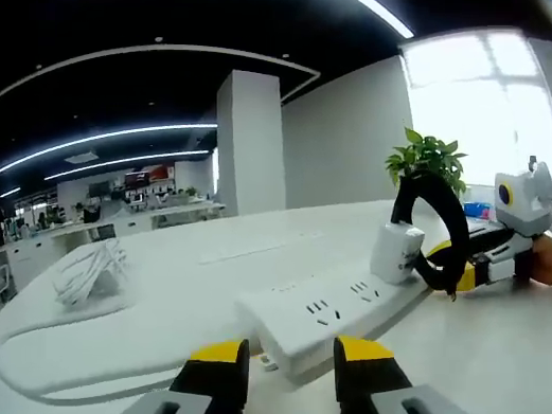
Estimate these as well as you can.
Estimate how far from the lens the charger is. Answer in cm. No need to be exact.
16
Which one is more distant from the lens: the spot at pixel (x=125, y=126) or the spot at pixel (x=393, y=162)?
spot at pixel (x=125, y=126)
How far from the camera would you say the spot at pixel (x=350, y=235) is (cm)? No need to be exact.
46
How much is the distance from the white power strip at (x=334, y=313) to the spot at pixel (x=433, y=335) (cm)? No need to be exact.
9
